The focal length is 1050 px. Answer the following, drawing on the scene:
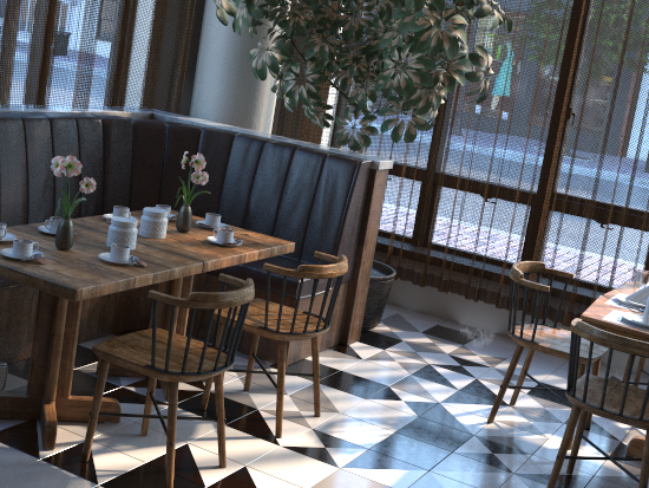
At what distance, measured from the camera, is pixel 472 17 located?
6.35m

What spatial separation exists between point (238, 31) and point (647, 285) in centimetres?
285

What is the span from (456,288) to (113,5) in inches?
118

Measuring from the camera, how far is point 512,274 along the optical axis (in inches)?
213

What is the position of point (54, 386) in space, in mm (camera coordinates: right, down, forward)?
(-1158, 611, 4501)

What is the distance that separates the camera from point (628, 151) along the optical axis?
6.61 metres

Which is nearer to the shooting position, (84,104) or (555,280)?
(84,104)

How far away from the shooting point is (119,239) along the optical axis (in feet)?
15.2

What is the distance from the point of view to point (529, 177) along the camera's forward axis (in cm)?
691

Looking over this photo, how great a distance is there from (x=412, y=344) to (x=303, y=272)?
218cm

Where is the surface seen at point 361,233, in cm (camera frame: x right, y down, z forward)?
(22, -7, 631)

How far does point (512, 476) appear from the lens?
4.87 m

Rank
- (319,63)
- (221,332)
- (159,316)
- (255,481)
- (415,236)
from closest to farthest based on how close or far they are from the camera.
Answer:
(255,481)
(221,332)
(159,316)
(319,63)
(415,236)

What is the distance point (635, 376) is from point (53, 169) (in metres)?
3.68

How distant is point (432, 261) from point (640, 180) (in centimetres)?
152

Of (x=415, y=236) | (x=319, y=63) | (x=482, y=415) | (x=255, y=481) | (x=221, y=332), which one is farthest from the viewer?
(x=415, y=236)

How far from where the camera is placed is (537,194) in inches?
285

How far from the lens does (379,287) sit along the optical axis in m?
6.77

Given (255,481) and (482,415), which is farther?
(482,415)

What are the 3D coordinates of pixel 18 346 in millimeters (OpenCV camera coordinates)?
(-1531, 512, 5225)

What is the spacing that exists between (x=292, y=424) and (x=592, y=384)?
4.62 ft

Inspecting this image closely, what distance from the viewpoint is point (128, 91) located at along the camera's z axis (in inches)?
271

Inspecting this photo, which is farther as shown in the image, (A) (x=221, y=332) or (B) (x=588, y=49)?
(B) (x=588, y=49)
